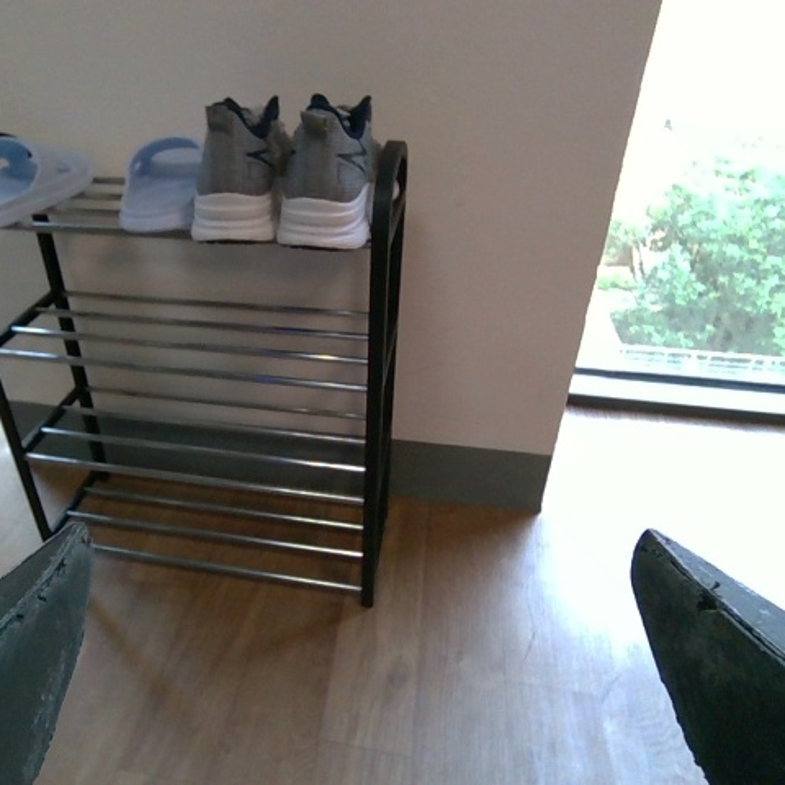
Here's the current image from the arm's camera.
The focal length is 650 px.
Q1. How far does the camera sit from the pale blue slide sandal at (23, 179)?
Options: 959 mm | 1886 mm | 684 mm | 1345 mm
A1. 684 mm

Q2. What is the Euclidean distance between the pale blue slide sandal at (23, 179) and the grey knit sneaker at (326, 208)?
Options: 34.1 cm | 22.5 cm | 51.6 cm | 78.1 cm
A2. 34.1 cm

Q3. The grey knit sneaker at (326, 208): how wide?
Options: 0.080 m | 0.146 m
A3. 0.080 m

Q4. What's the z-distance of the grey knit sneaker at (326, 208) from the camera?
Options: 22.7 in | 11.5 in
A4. 22.7 in

